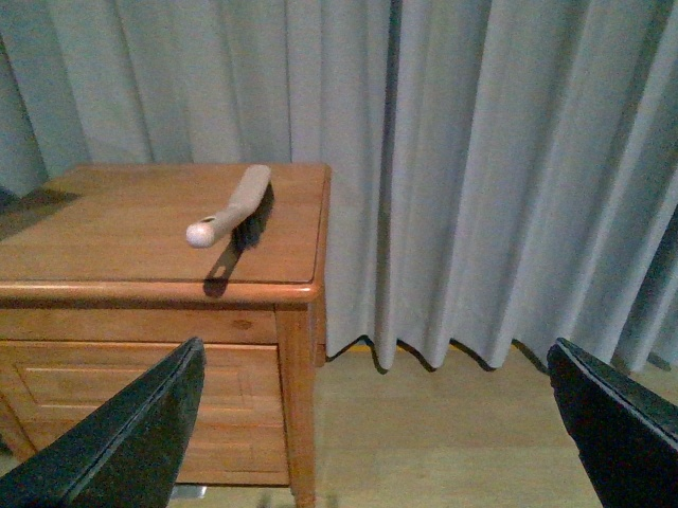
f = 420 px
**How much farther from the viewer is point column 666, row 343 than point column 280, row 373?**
20.7 inches

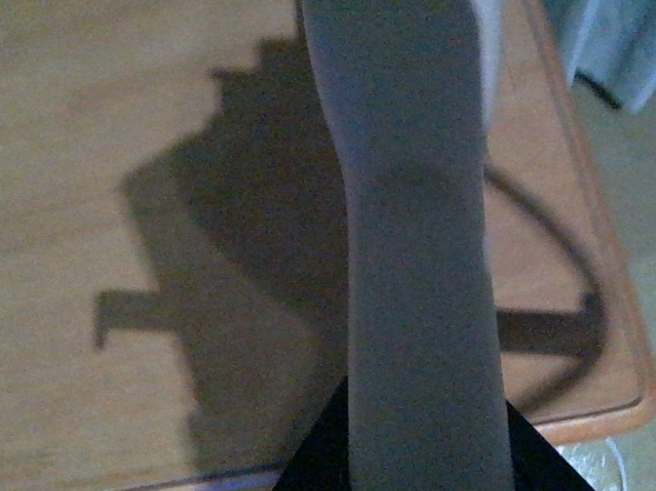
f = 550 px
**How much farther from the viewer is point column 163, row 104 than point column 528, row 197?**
1.6 inches

